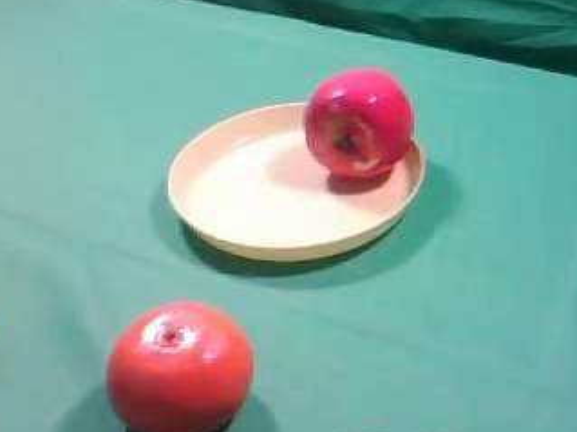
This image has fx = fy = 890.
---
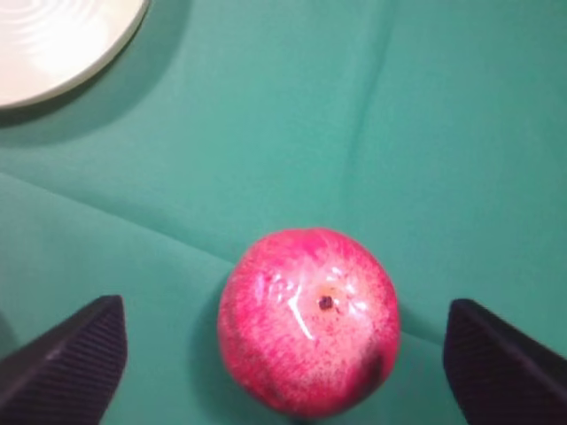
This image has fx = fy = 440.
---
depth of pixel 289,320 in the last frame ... 0.143 m.
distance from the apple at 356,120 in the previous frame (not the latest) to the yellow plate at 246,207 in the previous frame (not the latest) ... 0.103 m.
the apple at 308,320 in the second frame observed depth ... 0.142 m.
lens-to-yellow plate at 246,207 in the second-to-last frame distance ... 0.660 m.
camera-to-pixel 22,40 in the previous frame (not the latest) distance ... 0.927 m.
